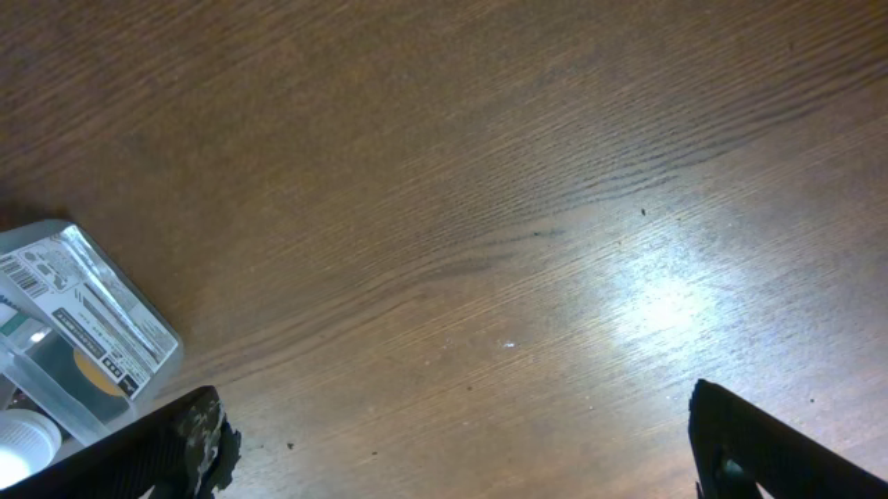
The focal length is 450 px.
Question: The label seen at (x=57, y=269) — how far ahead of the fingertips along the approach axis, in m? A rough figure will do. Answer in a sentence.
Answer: Looking down the gripper's axis, the fingertips are behind the label seen at (x=57, y=269) by 0.13 metres.

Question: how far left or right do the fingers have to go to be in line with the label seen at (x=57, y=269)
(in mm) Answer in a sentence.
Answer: Laterally, the label seen at (x=57, y=269) lies away from the gripper tips by 197 millimetres to the left.

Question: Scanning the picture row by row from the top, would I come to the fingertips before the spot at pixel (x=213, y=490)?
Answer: Yes.

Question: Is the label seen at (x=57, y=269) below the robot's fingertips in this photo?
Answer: No.

